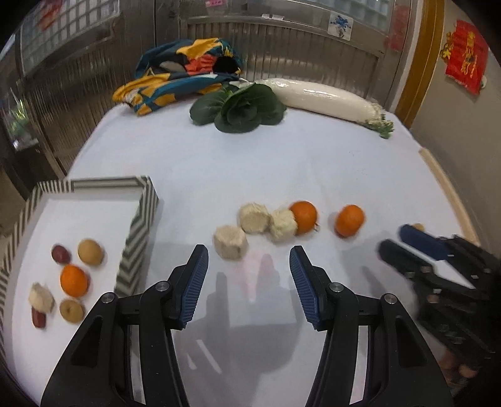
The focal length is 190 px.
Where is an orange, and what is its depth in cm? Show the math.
Position in the image: (305, 212)
Endpoints: (300, 201), (308, 231)
Apparent size = √((308 − 300)² + (231 − 201)²) = 31 px
Actual size ≈ 2.9 cm
Depth = focal length × actual size ÷ apparent size = 190 × 2.9 ÷ 31 = 17.8 cm
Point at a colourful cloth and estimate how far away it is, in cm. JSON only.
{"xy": [169, 68], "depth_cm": 38.6}
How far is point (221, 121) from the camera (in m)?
0.299
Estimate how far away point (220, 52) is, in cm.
35.9
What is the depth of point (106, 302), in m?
0.059
